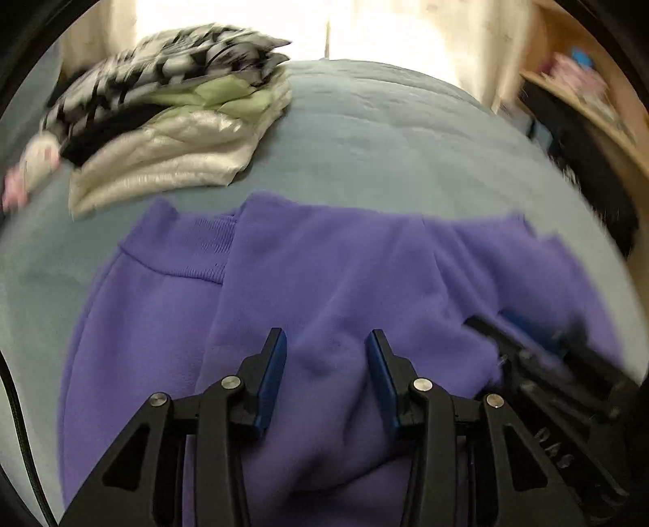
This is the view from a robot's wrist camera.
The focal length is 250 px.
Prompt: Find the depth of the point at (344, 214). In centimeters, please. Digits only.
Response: 15.1

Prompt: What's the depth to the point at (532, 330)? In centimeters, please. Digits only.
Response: 11.6

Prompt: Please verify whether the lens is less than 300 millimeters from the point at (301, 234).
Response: yes

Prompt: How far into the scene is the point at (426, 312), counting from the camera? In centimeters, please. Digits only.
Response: 11.9

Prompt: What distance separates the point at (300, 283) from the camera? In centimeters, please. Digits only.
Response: 12.5

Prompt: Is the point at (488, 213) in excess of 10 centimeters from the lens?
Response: yes

